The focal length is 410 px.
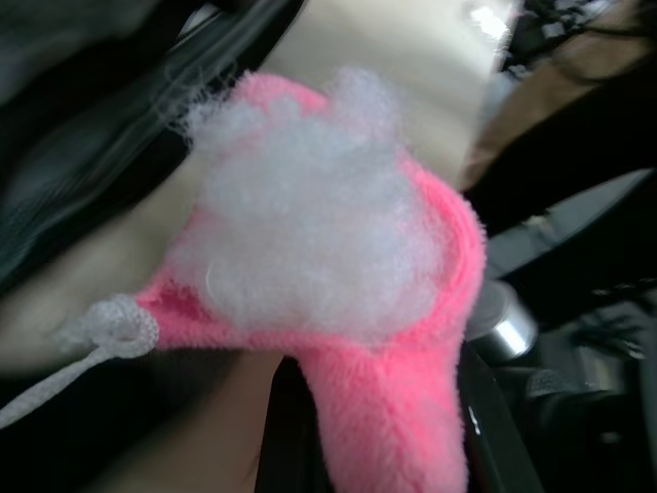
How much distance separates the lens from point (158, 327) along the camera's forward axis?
64 mm

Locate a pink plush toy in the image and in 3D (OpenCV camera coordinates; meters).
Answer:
(339, 258), at (0.001, 0.002, 0.057)

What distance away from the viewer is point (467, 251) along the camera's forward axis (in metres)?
0.07

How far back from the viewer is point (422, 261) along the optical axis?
0.205ft

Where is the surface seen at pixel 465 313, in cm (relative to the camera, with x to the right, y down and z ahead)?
(2.1, 1.1, 6.4)

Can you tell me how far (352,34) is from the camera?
240mm

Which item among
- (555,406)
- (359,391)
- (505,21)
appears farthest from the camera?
(505,21)

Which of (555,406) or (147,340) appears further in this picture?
(555,406)

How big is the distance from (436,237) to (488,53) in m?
0.32

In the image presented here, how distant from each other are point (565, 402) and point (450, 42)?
0.888 ft

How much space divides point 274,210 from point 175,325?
2.4cm

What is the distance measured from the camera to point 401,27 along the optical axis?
0.28 metres

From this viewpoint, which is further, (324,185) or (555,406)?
(555,406)

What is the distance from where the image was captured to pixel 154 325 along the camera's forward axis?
6.5 centimetres

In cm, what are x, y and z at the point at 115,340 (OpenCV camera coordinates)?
(-3.6, 1.6, 6.8)

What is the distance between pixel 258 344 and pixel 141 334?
0.02 meters

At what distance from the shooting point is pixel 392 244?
60 millimetres

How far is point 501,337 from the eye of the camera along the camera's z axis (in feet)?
1.22
